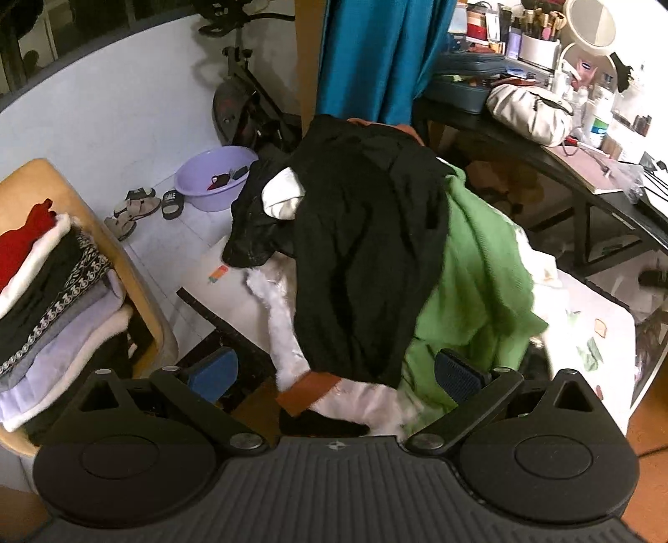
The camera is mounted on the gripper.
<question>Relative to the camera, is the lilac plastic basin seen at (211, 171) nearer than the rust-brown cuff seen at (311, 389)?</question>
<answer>No.</answer>
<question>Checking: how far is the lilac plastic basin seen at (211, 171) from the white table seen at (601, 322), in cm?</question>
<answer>180.4 centimeters.</answer>
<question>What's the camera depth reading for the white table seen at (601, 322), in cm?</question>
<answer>48.6 centimeters.</answer>
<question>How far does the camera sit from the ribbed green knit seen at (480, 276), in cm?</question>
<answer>31.8 centimeters.</answer>
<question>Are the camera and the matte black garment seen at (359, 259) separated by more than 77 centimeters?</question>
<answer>No.</answer>
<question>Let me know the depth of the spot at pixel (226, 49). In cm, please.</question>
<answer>116.9 centimeters.</answer>
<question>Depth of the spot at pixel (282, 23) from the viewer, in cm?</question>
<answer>123.4 centimeters.</answer>
